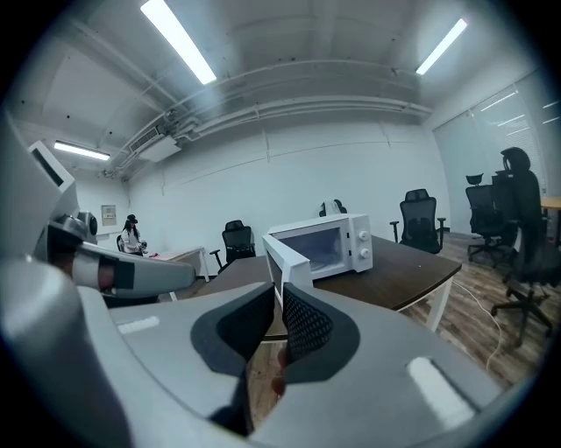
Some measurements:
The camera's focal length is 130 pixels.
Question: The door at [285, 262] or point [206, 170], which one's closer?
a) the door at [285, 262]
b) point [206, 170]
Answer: a

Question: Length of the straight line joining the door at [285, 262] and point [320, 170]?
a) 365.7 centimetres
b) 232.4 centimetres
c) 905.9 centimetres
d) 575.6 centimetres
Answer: b

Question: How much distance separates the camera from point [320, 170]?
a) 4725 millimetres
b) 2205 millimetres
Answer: b

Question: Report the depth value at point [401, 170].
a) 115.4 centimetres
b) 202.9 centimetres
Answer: b

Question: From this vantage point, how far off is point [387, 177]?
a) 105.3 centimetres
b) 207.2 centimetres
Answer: b

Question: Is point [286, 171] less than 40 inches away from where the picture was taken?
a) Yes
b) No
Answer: b

